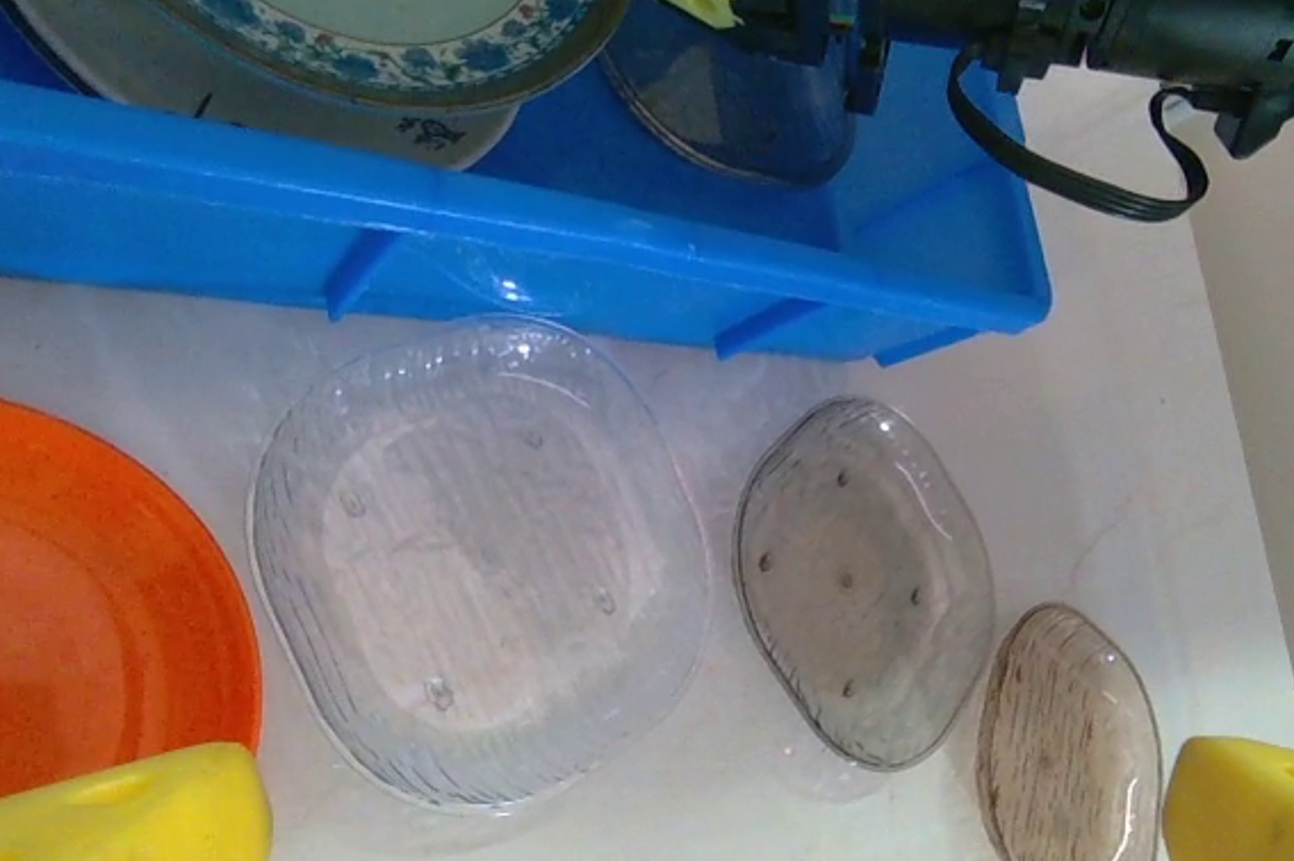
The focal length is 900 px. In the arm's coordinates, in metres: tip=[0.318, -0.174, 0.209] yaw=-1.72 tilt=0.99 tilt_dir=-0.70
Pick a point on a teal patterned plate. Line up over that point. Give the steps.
Teal patterned plate: at (411, 10)
Where the gripper would land: (265, 777)
Gap right in the image ≈ -0.009 m, ignoring height (the point only appears right of the landing spot because of the viewpoint)
Gap up in the image ≈ 0.191 m
Image right, in the arm's axes = (cos(yaw), sin(yaw)) = (cos(-1.72), sin(-1.72)) = (-0.149, -0.989)
Image up, in the arm's axes = (-sin(yaw), cos(yaw)) = (0.989, -0.149)
Move = gap right · image right + gap up · image up = -0.009 · (-0.149, -0.989) + 0.191 · (0.989, -0.149) = (0.190, -0.020) m
New position = tip + move = (0.318, -0.174) + (0.190, -0.020) = (0.508, -0.194) m
Distance to move = √(0.190² + (-0.020)²) = 0.191 m
Lined up already (within 0.02 m)? 0.191 ≥ 0.02, so no
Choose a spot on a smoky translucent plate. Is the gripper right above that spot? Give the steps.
Smoky translucent plate: at (862, 568)
Where the gripper would land: (265, 777)
Gap right in the image ≈ 0.233 m
Gap up in the image ≈ 0.086 m
Image right, in the arm's axes = (cos(yaw), sin(yaw)) = (cos(-1.72), sin(-1.72)) = (-0.149, -0.989)
Image up, in the arm's axes = (-sin(yaw), cos(yaw)) = (0.989, -0.149)
Move = gap right · image right + gap up · image up = 0.233 · (-0.149, -0.989) + 0.086 · (0.989, -0.149) = (0.050, -0.243) m
New position = tip + move = (0.318, -0.174) + (0.050, -0.243) = (0.368, -0.417) m
Distance to move = √(0.050² + (-0.243)²) = 0.248 m
Lined up (within 0.02 m)? 0.248 ≥ 0.02, so no
